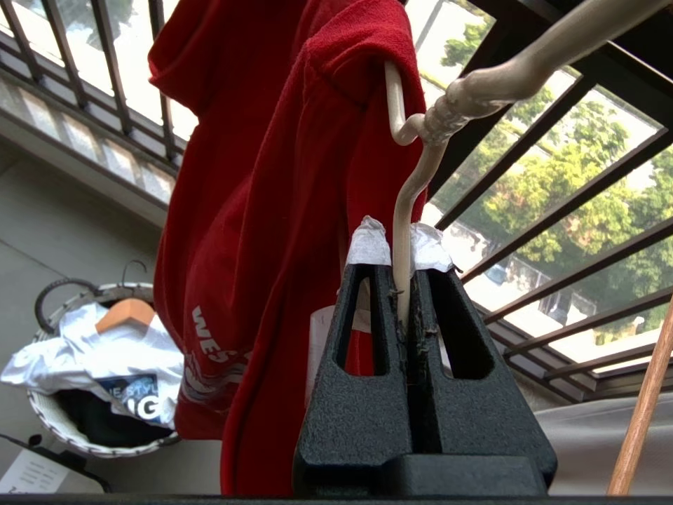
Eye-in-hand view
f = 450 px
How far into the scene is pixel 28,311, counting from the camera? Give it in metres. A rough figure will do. 1.31
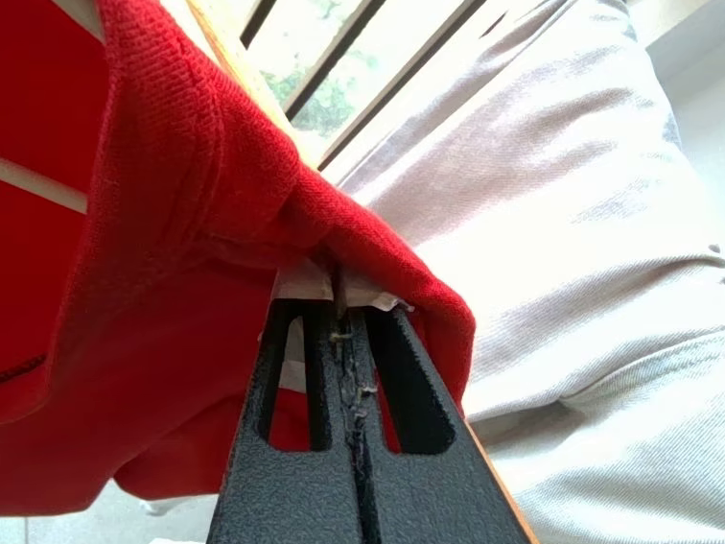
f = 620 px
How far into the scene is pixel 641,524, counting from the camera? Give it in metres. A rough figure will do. 0.23
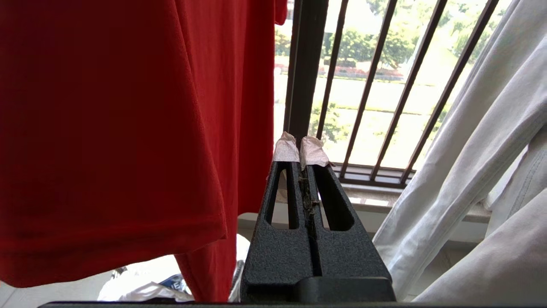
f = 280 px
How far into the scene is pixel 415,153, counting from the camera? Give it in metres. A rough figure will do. 1.10
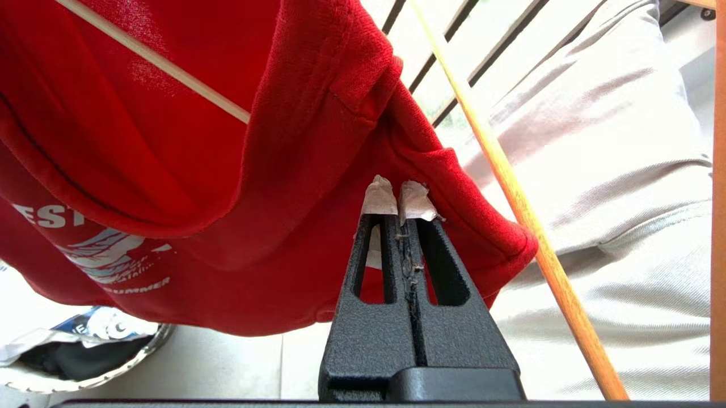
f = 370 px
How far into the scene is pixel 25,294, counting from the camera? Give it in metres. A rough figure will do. 0.78
